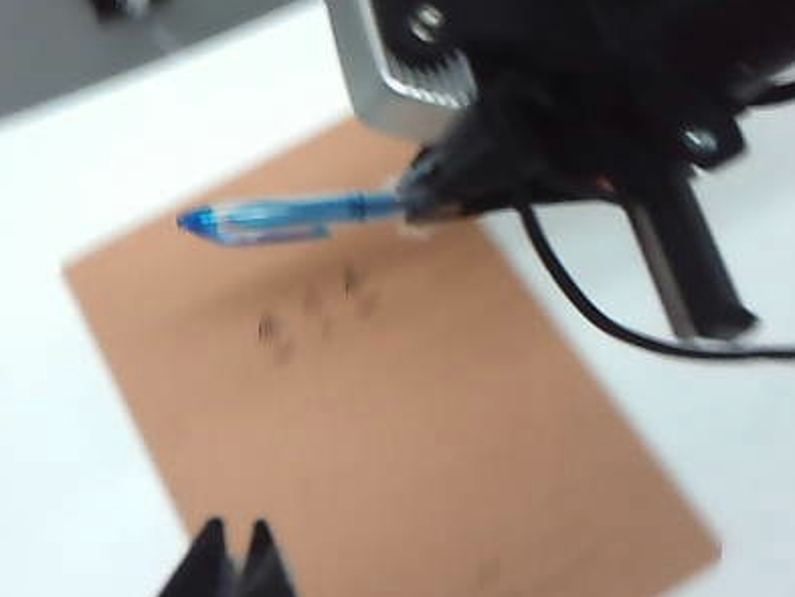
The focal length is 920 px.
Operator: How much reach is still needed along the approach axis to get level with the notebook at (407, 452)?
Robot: around 21.4 cm
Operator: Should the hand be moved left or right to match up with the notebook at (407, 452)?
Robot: right
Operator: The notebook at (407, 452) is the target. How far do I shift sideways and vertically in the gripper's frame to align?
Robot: 4.2 cm to the right, 19.8 cm down
